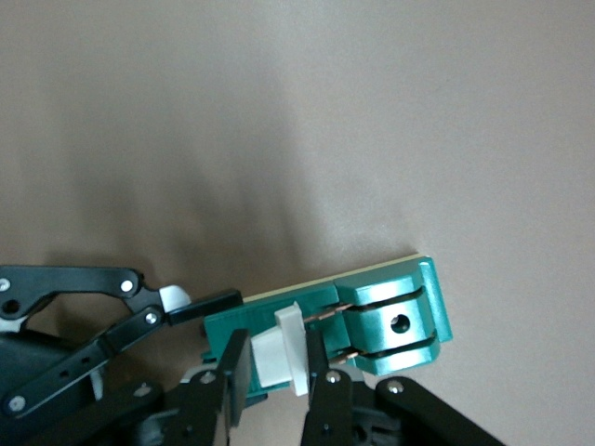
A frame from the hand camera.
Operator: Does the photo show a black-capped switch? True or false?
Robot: False
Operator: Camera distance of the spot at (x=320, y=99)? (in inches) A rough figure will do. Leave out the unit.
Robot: 8
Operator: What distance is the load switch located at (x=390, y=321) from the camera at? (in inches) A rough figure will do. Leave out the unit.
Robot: 6
